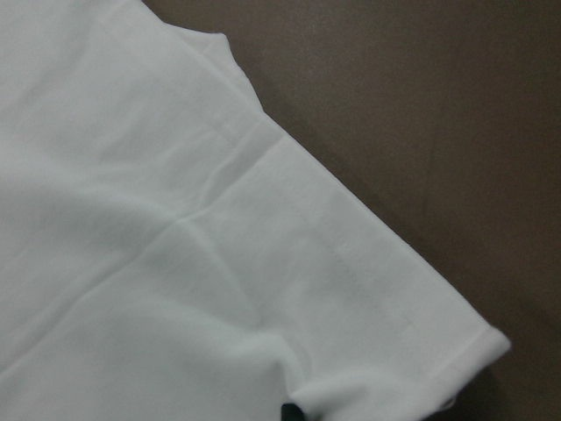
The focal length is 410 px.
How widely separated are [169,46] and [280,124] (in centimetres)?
7.5

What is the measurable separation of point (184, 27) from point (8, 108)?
10.8cm

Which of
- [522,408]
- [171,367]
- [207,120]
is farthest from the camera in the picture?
[207,120]

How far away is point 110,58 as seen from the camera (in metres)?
0.218

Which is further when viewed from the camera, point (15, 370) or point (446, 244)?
point (15, 370)

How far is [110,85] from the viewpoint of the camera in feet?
0.700

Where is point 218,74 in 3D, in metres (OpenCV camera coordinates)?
(-0.031, -0.066, 0.199)

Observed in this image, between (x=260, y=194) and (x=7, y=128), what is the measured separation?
0.493 feet

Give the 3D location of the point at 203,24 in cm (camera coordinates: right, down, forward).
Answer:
(-4.1, -9.8, 21.5)

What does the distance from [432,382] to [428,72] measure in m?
0.128

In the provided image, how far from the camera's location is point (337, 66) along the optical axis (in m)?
0.191

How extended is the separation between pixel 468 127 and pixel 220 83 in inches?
4.51

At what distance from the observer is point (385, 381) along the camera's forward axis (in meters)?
0.147

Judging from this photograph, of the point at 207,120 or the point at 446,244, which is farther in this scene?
the point at 207,120

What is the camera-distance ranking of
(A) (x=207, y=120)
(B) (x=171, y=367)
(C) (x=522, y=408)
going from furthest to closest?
1. (A) (x=207, y=120)
2. (B) (x=171, y=367)
3. (C) (x=522, y=408)

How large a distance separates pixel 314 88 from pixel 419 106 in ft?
0.159

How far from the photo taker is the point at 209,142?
0.627ft

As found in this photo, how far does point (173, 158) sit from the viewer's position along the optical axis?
7.62 inches

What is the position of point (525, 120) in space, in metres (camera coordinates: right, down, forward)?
(0.099, -0.036, 0.165)

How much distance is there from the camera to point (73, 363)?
7.00 inches

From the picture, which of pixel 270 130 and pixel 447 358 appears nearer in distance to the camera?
pixel 447 358

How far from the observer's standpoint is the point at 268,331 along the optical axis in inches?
6.44

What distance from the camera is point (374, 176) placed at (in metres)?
0.173
